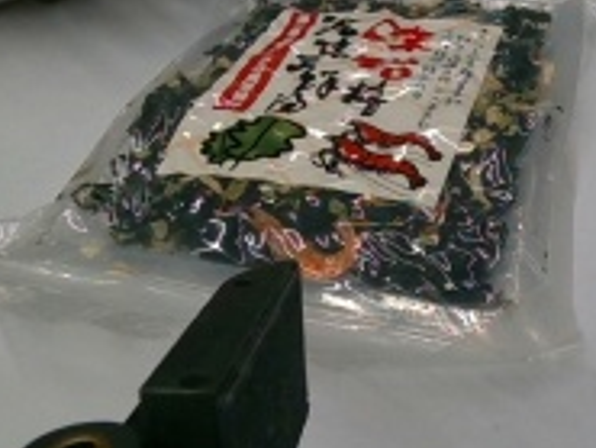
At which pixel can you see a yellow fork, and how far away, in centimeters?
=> not in this picture
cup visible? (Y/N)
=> N
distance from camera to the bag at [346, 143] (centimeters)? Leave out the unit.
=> 23.9
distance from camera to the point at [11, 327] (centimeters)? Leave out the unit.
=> 22.6
